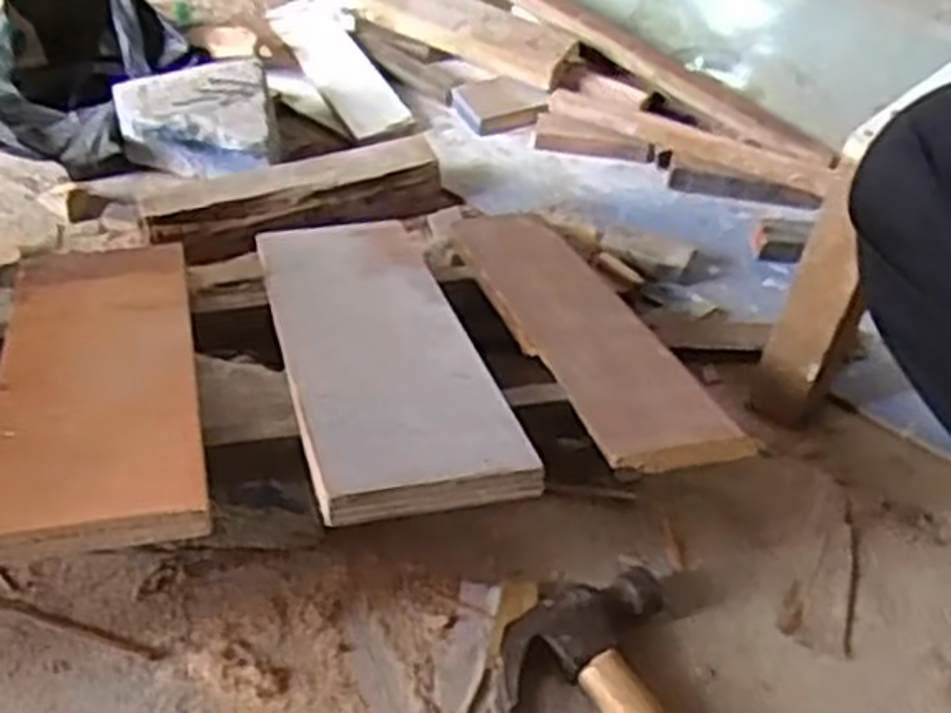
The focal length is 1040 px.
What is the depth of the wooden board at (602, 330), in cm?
68.2
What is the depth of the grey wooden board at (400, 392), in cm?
65.1
